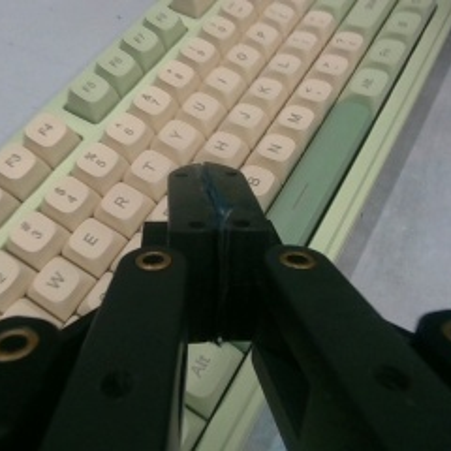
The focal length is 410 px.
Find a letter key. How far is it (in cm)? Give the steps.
Position in the image: (121, 203)
Opposite edges: (111, 226), (135, 190)
Size in the image = √((135 - 111)² + (226 - 190)²) = 43 px
Physical size ≈ 1.6 cm
Distance from the camera = focal length · physical size / size in the image = 410 · 1.6 / 43 = 15.3 cm
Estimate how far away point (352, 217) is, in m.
0.156
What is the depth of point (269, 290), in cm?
7.7
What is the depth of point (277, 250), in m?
0.082
